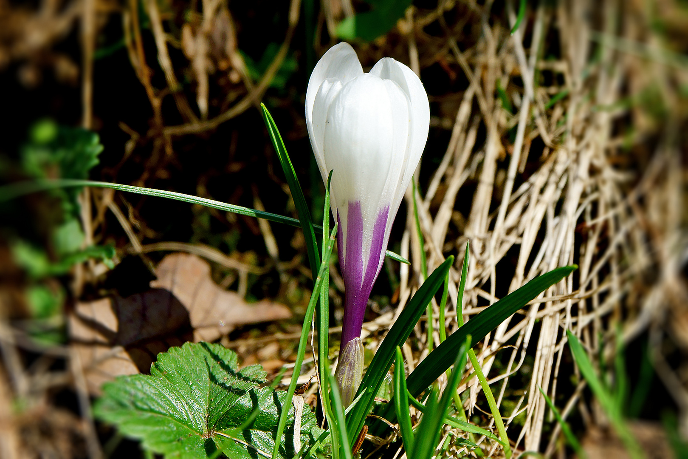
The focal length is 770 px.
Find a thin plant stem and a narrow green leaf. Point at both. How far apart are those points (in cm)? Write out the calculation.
Thin plant stem: pixel (424, 268), depth: about 23.6 cm
Narrow green leaf: pixel (325, 309), depth: about 18.7 cm
Gap in the image plane: about 3.0 cm
Depth gap = 23.6 - 18.7 = 4.9 cm
Distance = sqrt(gap in the image plane^2 + depth gap^2) = sqrt(3.0^2 + 4.9^2) = 5.7 cm
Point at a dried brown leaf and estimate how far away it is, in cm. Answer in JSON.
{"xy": [160, 319], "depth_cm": 23.1}
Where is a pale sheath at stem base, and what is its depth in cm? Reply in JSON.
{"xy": [349, 370], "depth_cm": 19.7}
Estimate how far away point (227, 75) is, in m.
0.269
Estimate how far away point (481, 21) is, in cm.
27.3
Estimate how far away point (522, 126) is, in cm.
26.2
